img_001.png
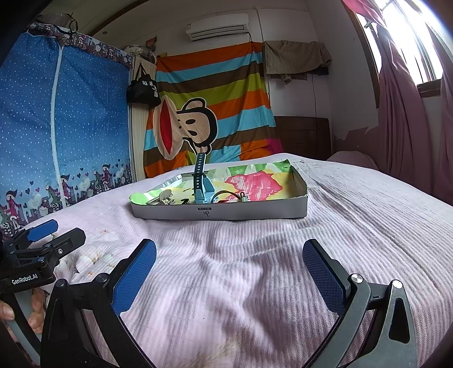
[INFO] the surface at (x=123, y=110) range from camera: 44.7 in
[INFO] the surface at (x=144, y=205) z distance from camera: 12.2 in
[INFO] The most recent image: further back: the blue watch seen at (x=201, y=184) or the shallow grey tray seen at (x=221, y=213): the blue watch
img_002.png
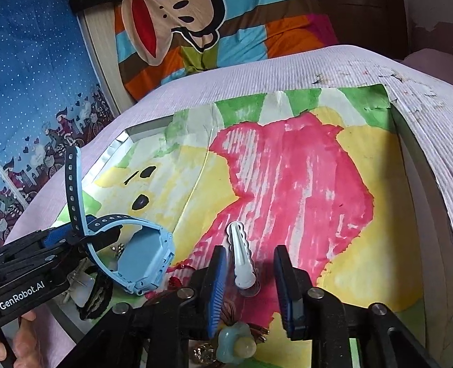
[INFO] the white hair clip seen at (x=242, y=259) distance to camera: 5.0 in
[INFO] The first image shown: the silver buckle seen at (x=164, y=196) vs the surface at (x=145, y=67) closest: the silver buckle seen at (x=164, y=196)
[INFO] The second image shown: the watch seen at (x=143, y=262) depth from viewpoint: 5.4 in
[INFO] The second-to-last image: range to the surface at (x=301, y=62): 54.3 in
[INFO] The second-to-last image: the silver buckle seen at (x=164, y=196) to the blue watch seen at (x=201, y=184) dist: 3.1 in
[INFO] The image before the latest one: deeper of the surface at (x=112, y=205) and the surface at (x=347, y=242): the surface at (x=112, y=205)
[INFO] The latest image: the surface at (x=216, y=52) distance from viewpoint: 41.3 in
